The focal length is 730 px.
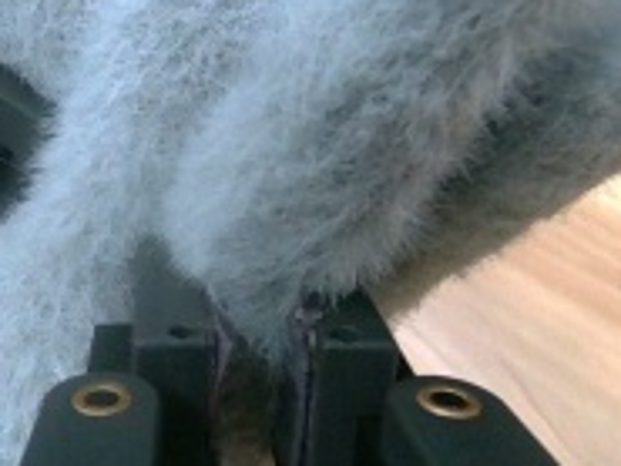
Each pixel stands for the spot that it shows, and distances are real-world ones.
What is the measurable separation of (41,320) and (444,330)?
7.93 inches

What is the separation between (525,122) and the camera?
106mm

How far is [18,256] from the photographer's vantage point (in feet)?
0.379

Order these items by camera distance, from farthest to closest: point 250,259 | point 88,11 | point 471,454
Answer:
point 88,11, point 250,259, point 471,454

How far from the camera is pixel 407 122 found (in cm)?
9.5

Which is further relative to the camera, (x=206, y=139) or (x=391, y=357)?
(x=206, y=139)

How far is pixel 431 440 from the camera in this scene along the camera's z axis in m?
0.067

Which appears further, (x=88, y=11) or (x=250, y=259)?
(x=88, y=11)

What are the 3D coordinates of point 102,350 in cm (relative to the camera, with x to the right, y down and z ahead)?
(-2.5, 1.4, 8.4)

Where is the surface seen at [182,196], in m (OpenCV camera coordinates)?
(-0.019, -0.005, 0.107)

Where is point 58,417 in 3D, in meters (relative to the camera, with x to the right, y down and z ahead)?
(-0.023, 0.017, 0.064)

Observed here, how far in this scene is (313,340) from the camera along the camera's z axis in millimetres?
79

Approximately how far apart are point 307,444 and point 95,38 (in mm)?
70

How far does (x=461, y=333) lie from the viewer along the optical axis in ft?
0.954

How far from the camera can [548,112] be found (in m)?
0.096

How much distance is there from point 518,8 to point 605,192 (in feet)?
0.893

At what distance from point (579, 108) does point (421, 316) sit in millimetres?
211

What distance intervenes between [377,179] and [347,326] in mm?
24

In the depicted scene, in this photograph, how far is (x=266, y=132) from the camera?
0.096 meters

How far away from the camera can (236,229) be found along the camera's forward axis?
0.085 m

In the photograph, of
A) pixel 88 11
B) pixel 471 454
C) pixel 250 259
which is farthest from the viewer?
pixel 88 11

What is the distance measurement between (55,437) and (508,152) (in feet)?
0.242

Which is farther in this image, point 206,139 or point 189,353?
point 206,139
